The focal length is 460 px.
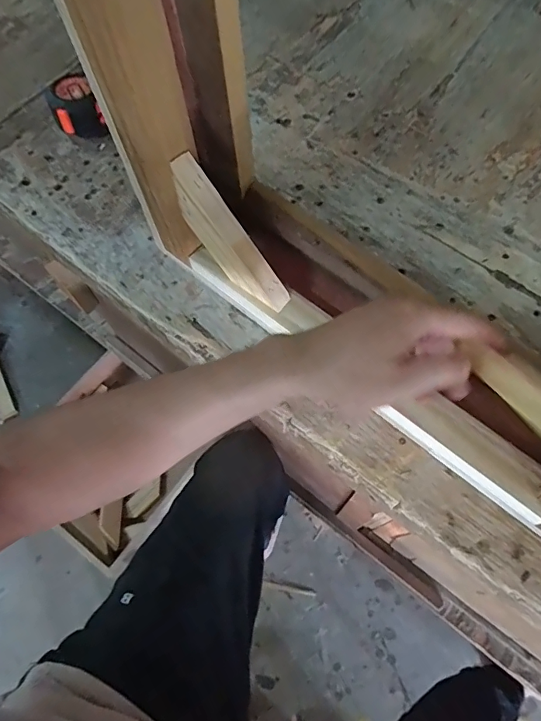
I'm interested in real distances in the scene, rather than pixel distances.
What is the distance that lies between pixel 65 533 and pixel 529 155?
3.614ft

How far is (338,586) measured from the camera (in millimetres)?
1029

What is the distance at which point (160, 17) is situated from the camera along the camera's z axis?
0.898 feet

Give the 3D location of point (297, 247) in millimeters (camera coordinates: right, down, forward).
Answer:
(26, -107, 441)

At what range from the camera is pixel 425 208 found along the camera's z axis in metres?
0.505

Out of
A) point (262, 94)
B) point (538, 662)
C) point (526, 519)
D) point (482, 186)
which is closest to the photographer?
point (526, 519)

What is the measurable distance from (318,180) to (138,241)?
212mm

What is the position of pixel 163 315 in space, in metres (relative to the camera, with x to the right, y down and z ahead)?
(-0.106, -0.044, 0.465)

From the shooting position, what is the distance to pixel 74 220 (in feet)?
1.670

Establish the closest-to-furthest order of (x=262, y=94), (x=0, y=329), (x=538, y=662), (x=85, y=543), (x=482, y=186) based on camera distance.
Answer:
(x=482, y=186), (x=262, y=94), (x=538, y=662), (x=85, y=543), (x=0, y=329)

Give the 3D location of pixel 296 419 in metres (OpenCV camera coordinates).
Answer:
(0.024, 0.053, 0.415)

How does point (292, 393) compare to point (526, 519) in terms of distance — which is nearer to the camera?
point (292, 393)

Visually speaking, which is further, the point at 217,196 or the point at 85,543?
the point at 85,543

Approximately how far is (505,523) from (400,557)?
0.427 m

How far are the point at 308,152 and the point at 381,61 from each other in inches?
7.41

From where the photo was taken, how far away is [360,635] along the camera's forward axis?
99.8cm

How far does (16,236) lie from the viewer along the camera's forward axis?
1.101 m

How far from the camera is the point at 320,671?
970 mm

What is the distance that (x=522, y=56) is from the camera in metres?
0.605

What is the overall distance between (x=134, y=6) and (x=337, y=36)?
484mm

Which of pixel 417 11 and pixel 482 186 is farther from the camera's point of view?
pixel 417 11

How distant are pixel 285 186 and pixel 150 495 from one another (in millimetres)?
807

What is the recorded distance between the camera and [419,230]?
0.494m
